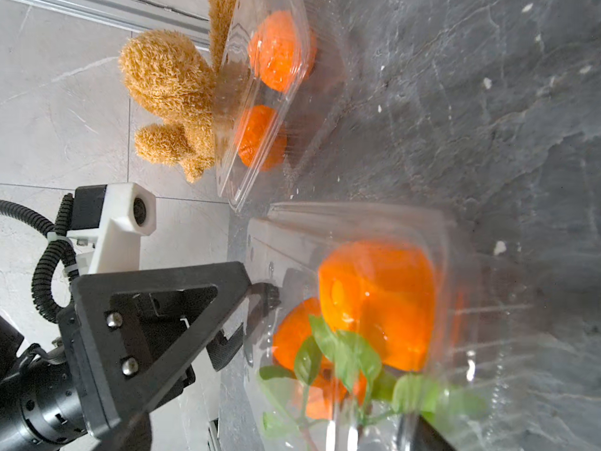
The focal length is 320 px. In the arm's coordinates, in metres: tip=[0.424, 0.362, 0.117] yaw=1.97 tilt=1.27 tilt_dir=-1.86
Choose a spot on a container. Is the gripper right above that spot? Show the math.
Container: at (286, 79)
Going straight down, the gripper lands at: (504, 394)
Error right in the image ≈ -0.108 m
Error up in the image ≈ 0.195 m
Image right, in the arm's axes = (cos(yaw), sin(yaw)) = (cos(1.97), sin(1.97)) = (-0.389, 0.921)
Image up, in the arm's axes = (-sin(yaw), cos(yaw)) = (-0.921, -0.389)
Move = error right × image right + error up × image up = -0.108 × (-0.389, 0.921) + 0.195 × (-0.921, -0.389) = (-0.138, -0.175) m
Goal = tip + move = (0.424, 0.362) + (-0.138, -0.175) = (0.286, 0.187) m
Distance to move = √((-0.138)² + (-0.175)²) = 0.223 m
Lined up (within 0.02 m)? 0.223 ≥ 0.02, so no
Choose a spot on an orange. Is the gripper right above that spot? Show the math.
Orange: at (257, 117)
Going straight down, the gripper lands at: (504, 394)
Error right in the image ≈ -0.143 m
Error up in the image ≈ 0.182 m
Image right, in the arm's axes = (cos(yaw), sin(yaw)) = (cos(1.97), sin(1.97)) = (-0.389, 0.921)
Image up, in the arm's axes = (-sin(yaw), cos(yaw)) = (-0.921, -0.389)
Move = error right × image right + error up × image up = -0.143 × (-0.389, 0.921) + 0.182 × (-0.921, -0.389) = (-0.112, -0.203) m
Goal = tip + move = (0.424, 0.362) + (-0.112, -0.203) = (0.312, 0.159) m
Distance to move = √((-0.112)² + (-0.203)²) = 0.232 m
Lined up (within 0.02 m)? 0.232 ≥ 0.02, so no
